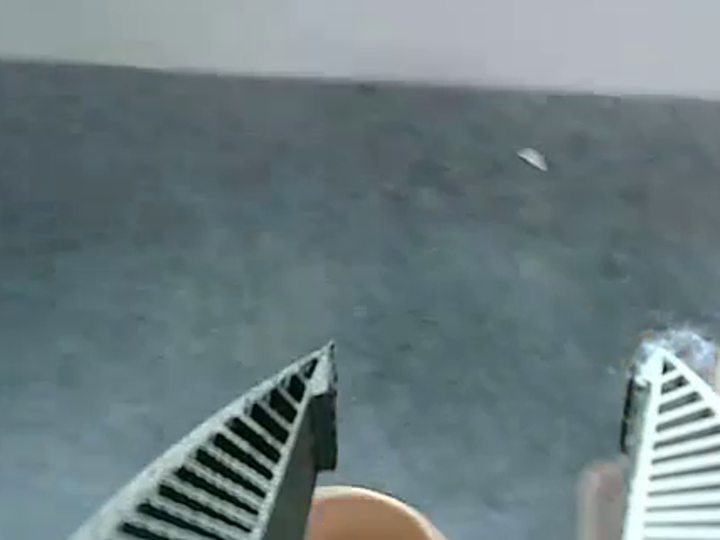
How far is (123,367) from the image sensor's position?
37.2 cm

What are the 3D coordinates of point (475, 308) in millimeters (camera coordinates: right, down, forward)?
(59, 20, 385)

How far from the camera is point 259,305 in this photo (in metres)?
0.39

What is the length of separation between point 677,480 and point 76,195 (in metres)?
0.38

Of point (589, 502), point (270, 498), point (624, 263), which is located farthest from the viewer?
point (624, 263)

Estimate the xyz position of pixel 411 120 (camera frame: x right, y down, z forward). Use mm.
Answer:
(30, -87, 439)

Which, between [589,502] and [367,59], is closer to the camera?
[589,502]

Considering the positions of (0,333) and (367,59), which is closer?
(0,333)

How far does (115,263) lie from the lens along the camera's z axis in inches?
15.62

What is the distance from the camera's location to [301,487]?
0.11 meters

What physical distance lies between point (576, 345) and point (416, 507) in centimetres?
11.2

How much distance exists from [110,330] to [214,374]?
0.06 meters

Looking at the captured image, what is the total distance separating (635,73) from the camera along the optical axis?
433 mm

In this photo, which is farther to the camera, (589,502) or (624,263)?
(624,263)

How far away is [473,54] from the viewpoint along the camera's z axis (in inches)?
16.86

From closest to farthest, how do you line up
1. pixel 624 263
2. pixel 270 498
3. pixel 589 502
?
1. pixel 270 498
2. pixel 589 502
3. pixel 624 263

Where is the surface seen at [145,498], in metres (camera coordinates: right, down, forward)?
(-0.026, 0.028, 0.095)

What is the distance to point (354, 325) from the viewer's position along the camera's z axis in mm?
381

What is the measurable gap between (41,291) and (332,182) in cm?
16.0

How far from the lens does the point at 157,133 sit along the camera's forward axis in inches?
17.08

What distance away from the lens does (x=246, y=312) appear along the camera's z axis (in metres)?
0.38

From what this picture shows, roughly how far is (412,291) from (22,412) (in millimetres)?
195

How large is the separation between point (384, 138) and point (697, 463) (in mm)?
351
